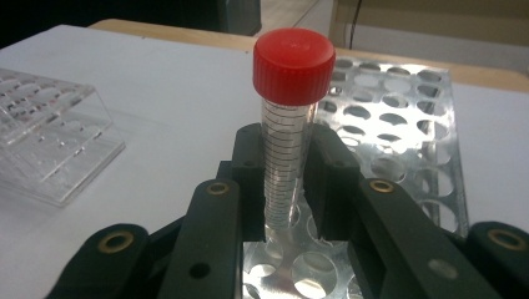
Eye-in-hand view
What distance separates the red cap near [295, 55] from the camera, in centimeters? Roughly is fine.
Somewhere near 6 centimeters.
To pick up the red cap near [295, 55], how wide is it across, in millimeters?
Something like 18 millimeters.
